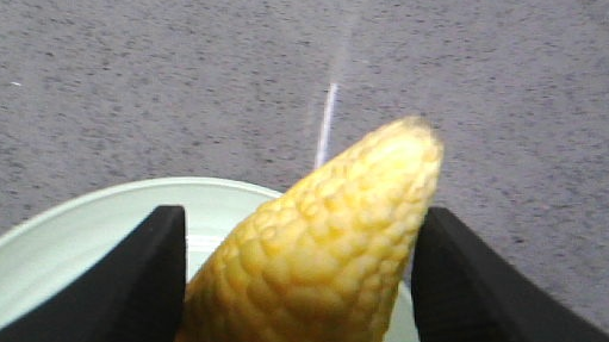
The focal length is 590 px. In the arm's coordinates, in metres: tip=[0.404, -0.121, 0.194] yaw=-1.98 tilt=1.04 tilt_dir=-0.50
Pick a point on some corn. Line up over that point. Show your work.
Corn: pixel (287, 309)
Where the gripper would land: (306, 251)
Error right in the image ≈ -0.004 m
Error up in the image ≈ -0.015 m
Image right, in the arm's axes = (cos(yaw), sin(yaw)) = (cos(-1.98), sin(-1.98)) = (-0.398, -0.917)
Image up, in the arm's axes = (-sin(yaw), cos(yaw)) = (0.917, -0.398)
Move = error right · image right + error up · image up = -0.004 · (-0.398, -0.917) + (-0.015) · (0.917, -0.398) = (-0.012, 0.010) m
Goal = tip + move = (0.404, -0.121) + (-0.012, 0.010) = (0.392, -0.111) m
Distance to move = √((-0.012)² + 0.010²) = 0.016 m
Lined up before moving (within 0.02 m)? 0.016 < 0.02, so yes
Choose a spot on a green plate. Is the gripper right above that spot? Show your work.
Green plate: pixel (44, 253)
Where the gripper would land: (306, 251)
Error right in the image ≈ -0.080 m
Error up in the image ≈ 0.044 m
Image right, in the arm's axes = (cos(yaw), sin(yaw)) = (cos(-1.98), sin(-1.98)) = (-0.398, -0.917)
Image up, in the arm's axes = (-sin(yaw), cos(yaw)) = (0.917, -0.398)
Move = error right · image right + error up · image up = -0.080 · (-0.398, -0.917) + 0.044 · (0.917, -0.398) = (0.072, 0.056) m
Goal = tip + move = (0.404, -0.121) + (0.072, 0.056) = (0.476, -0.065) m
Distance to move = √(0.072² + 0.056²) = 0.091 m
Lined up (within 0.02 m)? 0.091 ≥ 0.02, so no
